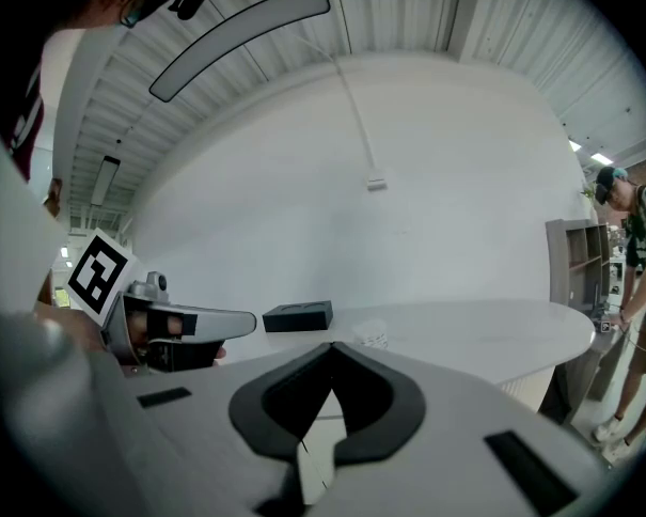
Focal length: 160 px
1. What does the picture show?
A wrist or gripper camera looks over a white table with a dark box on it, with another hand-held gripper device at the left, a person at the right and a large white wall behind.
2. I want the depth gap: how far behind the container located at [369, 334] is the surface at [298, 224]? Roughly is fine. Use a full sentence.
The depth offset of the surface at [298, 224] relative to the container located at [369, 334] is 49 centimeters.
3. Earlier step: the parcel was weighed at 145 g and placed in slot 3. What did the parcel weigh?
145 g
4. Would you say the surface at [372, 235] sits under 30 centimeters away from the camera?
No
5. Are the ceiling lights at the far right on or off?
They are on.
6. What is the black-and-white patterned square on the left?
It is a square fiducial marker, like an ArUco tag.
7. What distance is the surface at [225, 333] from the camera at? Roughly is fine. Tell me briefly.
The scene depth at the surface at [225, 333] is 12 centimeters.
